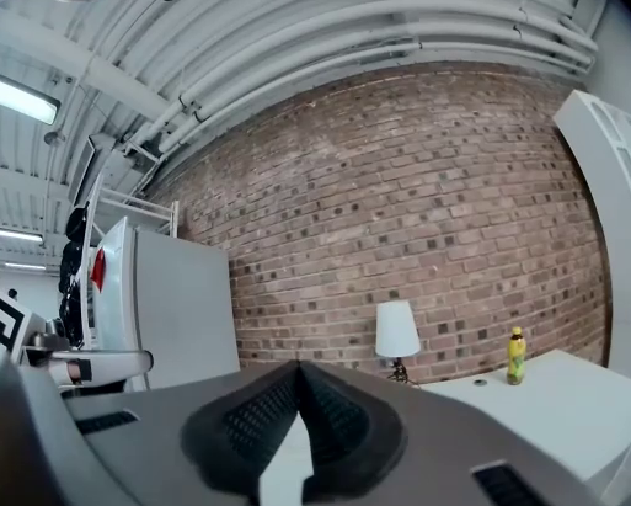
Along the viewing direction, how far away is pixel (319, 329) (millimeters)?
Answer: 806 millimeters
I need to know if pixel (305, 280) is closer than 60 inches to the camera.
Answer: yes
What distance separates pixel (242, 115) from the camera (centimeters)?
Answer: 123 centimeters
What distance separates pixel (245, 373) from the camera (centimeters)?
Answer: 8 centimeters
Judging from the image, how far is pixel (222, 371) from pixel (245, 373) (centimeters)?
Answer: 90 centimeters
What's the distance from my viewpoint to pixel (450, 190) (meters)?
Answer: 0.73 meters
